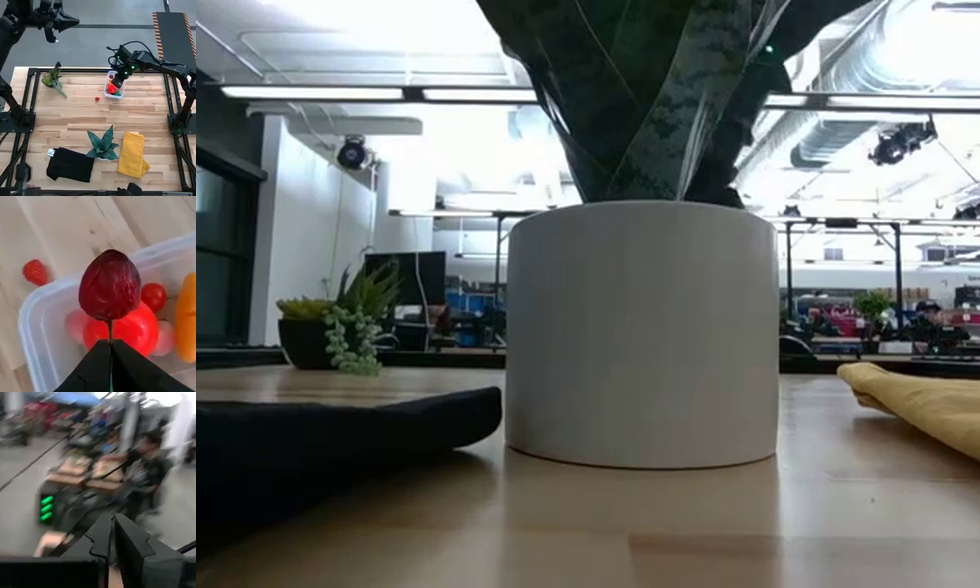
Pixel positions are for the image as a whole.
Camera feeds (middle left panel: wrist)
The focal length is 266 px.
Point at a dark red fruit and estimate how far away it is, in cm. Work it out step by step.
Position in the image: (109, 286)
Opposite edges: (90, 317), (131, 261)
Size in pixels = sqrt((131 - 90)^2 + (317 - 261)^2) = 69 px
Physical size: about 2.7 cm
Distance = focal length * physical size / size in pixels = 266 * 2.7 / 69 = 10.4 cm
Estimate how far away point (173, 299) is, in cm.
24.9
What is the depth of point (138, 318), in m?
0.190
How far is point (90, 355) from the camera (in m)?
0.088
